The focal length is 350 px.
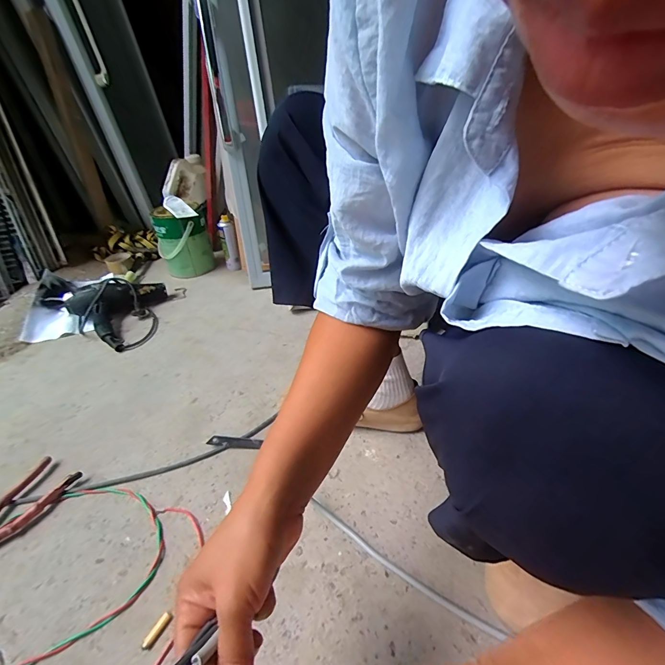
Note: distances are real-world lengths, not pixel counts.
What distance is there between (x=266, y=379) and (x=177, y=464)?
0.217 m

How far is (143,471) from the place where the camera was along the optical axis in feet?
1.754

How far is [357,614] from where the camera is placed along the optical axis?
1.233ft

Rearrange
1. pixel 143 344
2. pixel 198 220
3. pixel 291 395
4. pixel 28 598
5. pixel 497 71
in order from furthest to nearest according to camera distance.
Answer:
pixel 198 220, pixel 143 344, pixel 28 598, pixel 291 395, pixel 497 71

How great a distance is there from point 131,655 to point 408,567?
12.17 inches

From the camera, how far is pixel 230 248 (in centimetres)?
106.4

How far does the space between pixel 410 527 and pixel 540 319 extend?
1.301 feet

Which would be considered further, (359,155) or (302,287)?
(302,287)

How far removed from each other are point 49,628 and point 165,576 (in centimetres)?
12.0

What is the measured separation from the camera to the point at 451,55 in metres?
0.134

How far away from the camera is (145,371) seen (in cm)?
74.2

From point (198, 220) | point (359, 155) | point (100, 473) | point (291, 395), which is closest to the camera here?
point (359, 155)

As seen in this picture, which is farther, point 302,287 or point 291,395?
point 302,287

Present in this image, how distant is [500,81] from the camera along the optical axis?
13.2 centimetres

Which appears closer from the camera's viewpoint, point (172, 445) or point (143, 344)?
point (172, 445)

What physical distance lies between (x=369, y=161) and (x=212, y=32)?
2.676ft

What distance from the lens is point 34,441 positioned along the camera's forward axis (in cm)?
59.0

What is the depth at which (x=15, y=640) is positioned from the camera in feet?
1.235

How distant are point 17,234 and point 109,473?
888mm

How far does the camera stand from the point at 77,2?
1.032 meters

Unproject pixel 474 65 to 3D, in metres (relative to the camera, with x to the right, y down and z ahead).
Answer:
(0.053, -0.099, 0.130)

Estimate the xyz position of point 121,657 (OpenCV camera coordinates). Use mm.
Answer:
(-220, 338, 363)

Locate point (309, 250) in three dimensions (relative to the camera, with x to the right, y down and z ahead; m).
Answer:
(-0.028, -0.102, 0.432)
